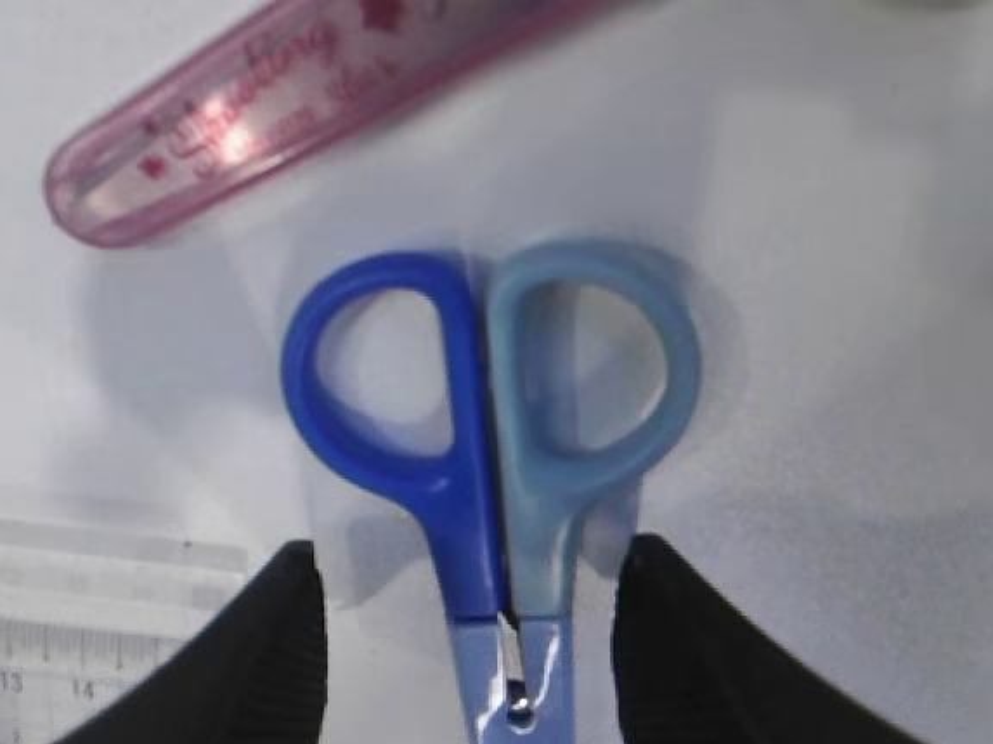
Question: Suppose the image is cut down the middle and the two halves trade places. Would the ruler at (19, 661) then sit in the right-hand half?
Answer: yes

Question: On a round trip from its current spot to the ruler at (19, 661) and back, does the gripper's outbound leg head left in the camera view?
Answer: yes

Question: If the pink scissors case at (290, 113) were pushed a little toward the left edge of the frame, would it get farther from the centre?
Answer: yes

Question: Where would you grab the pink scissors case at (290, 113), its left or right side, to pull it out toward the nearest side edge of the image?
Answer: left

